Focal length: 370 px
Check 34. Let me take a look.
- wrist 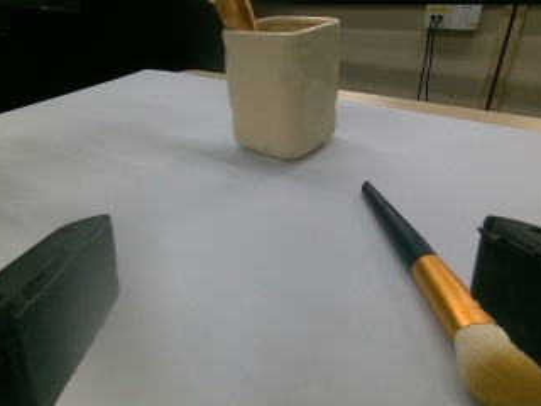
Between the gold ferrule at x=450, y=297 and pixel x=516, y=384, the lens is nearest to pixel x=516, y=384.
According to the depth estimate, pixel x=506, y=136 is 35.3 cm from the camera.
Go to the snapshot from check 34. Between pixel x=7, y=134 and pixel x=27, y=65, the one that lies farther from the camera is pixel x=27, y=65.
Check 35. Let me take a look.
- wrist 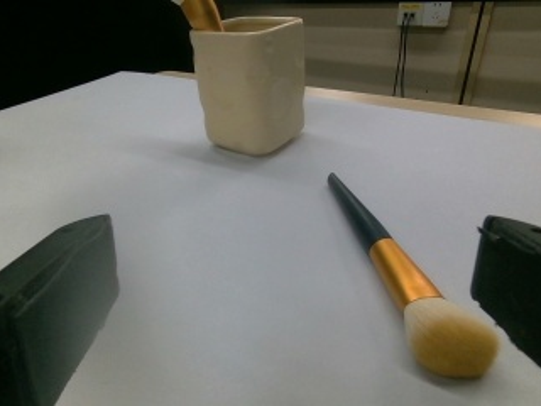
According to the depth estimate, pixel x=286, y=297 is 20.1 cm from the camera.
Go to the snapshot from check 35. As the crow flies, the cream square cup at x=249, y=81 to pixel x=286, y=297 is 18.0 cm.
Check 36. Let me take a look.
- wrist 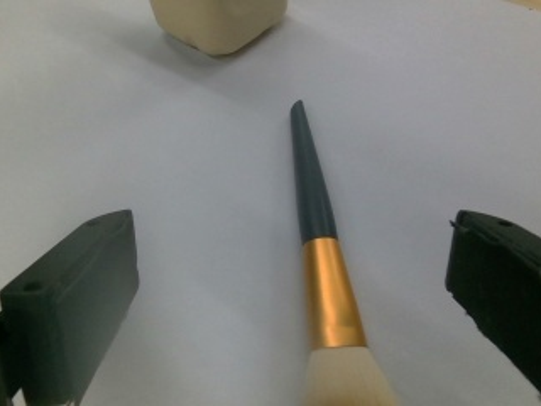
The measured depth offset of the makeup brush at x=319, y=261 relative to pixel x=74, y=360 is 9.2 cm.
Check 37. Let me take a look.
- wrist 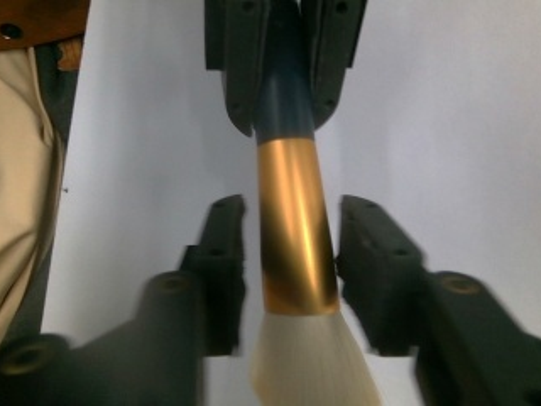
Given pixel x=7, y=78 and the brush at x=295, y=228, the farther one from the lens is pixel x=7, y=78.
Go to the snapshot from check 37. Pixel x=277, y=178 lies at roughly 8.6 cm from the camera.
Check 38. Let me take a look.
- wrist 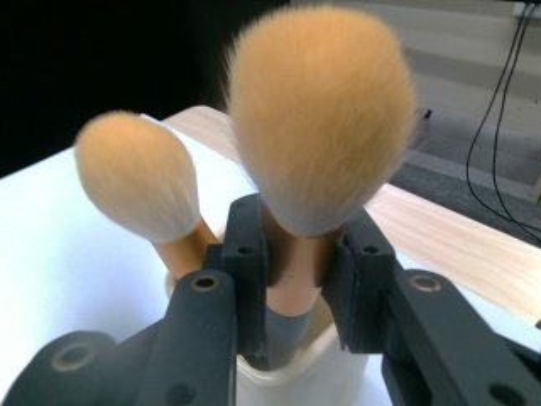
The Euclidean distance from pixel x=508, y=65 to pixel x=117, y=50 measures 109.5 cm.
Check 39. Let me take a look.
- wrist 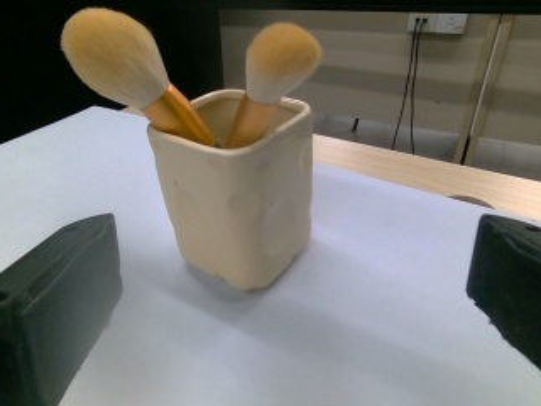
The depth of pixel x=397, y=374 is 19.7 cm.
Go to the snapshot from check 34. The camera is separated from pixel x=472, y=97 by 135.4 cm.
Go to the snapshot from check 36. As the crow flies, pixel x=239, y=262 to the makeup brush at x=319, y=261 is 4.0 cm.
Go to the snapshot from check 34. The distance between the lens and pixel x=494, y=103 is 132.9 cm.
